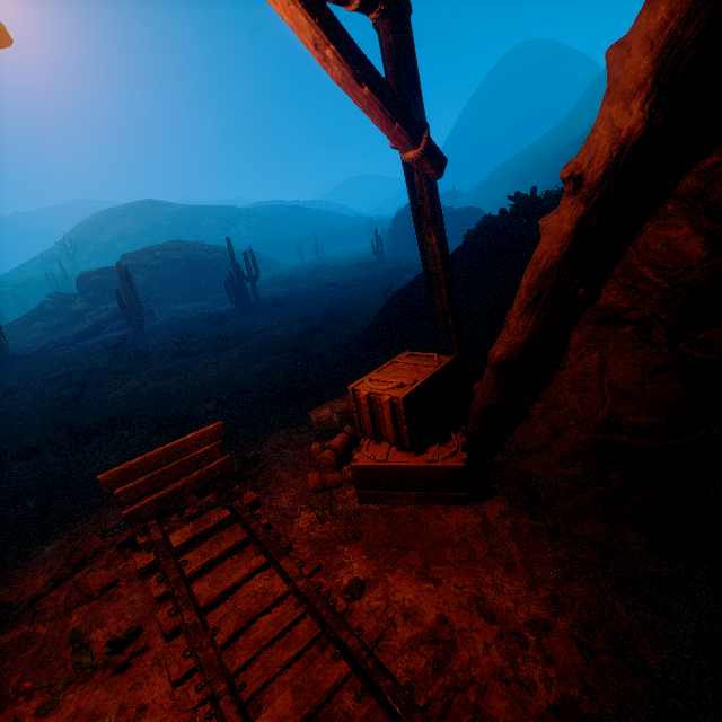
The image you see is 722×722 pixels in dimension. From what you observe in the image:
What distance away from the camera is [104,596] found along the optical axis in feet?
10.6

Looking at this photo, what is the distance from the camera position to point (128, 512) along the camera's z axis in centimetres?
350

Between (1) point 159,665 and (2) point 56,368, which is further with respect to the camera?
(2) point 56,368

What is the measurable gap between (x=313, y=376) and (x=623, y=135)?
7148 millimetres

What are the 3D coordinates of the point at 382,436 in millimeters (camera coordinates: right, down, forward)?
(219, 747, 3594)

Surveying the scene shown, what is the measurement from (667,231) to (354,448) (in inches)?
134

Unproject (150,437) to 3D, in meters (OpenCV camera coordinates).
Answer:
(-4.05, 1.47, 6.95)

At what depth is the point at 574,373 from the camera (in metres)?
2.94

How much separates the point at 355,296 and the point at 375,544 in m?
15.9

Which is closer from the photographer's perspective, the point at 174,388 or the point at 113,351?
the point at 174,388

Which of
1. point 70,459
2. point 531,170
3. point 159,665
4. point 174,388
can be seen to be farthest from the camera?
point 531,170

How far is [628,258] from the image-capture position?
2.44 meters

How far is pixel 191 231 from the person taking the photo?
2985 inches

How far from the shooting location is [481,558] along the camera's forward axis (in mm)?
2799

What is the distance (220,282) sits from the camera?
29781 millimetres

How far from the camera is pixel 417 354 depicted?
13.5 feet

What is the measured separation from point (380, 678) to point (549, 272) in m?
2.80

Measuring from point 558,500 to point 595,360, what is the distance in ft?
3.95

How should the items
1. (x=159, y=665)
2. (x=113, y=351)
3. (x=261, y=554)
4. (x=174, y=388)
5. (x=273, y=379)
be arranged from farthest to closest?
(x=113, y=351) → (x=174, y=388) → (x=273, y=379) → (x=261, y=554) → (x=159, y=665)

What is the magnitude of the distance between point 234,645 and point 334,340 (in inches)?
339

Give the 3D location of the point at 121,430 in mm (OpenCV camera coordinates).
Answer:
(-4975, 1440, 7492)

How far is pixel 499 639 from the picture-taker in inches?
90.2

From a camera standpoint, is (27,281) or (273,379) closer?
(273,379)
